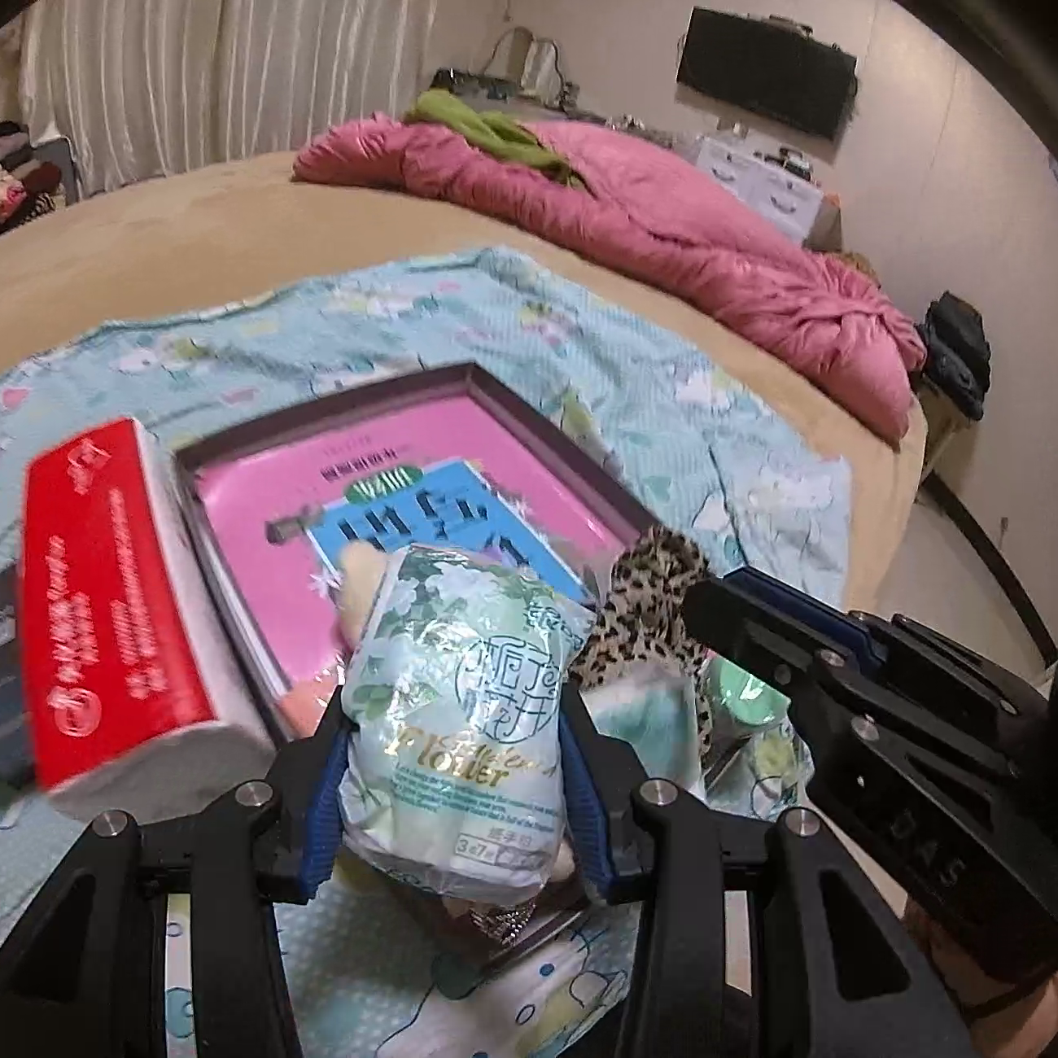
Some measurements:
How far from the camera would you say the pink quilt at 650,218 is?
62.0 cm.

Need depth of the pale green tissue pack at 452,788 from the camera.
8.9 cm.

Do you know how wide the pale green tissue pack at 452,788 is?
4.4 cm.

How far away from the viewer does the Hello Kitty sheet at 374,325 sit?
43.0 cm.

The pink quilt at 650,218 from the red tissue box at 144,718, distance?
88.6 cm.

